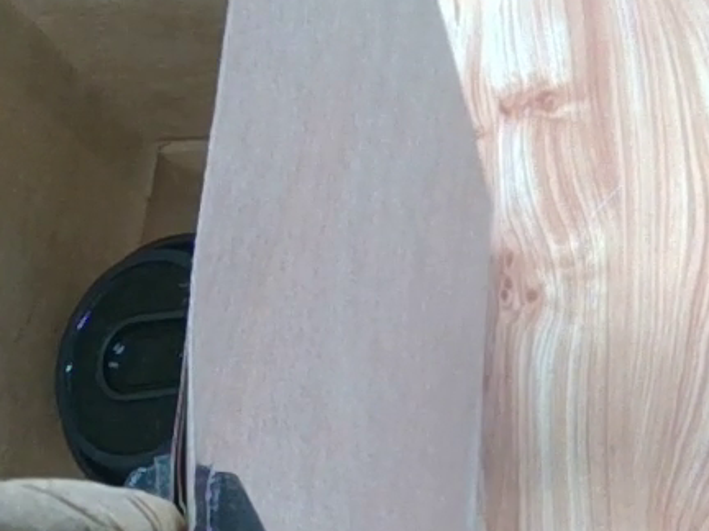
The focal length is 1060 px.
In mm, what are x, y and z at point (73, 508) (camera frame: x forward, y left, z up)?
(110, 31, -26)

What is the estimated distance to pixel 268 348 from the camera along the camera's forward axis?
0.166m

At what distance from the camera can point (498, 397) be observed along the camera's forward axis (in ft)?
1.471

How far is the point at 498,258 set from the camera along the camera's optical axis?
1.555ft

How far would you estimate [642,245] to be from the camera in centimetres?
47.9

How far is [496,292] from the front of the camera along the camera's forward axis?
0.468 m

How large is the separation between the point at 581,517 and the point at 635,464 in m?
0.031

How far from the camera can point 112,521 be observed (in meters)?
0.111

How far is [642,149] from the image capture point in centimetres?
49.6

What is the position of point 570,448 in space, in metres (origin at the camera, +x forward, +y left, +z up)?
(0.443, -0.086, -0.075)

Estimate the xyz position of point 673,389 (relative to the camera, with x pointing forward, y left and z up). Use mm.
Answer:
(455, -128, -52)

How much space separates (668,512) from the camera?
1.429 feet

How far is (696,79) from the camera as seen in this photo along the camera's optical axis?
1.678ft
